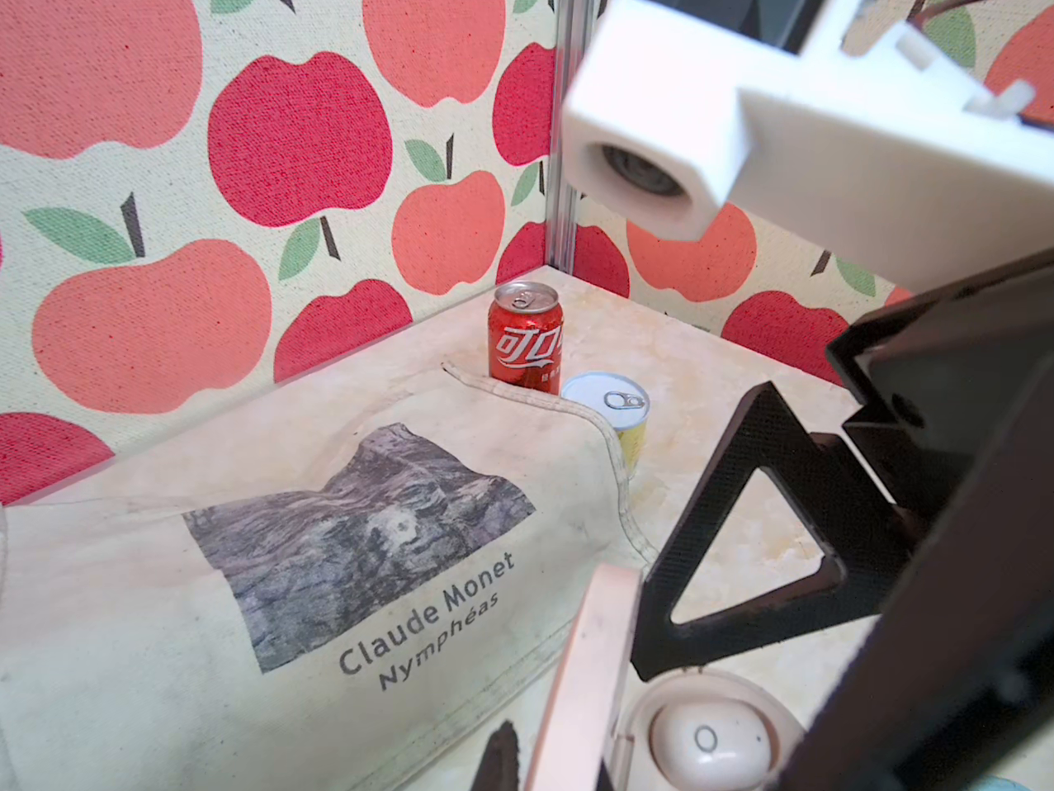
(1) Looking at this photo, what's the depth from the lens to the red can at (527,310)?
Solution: 451 millimetres
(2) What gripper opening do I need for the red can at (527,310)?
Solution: 61 millimetres
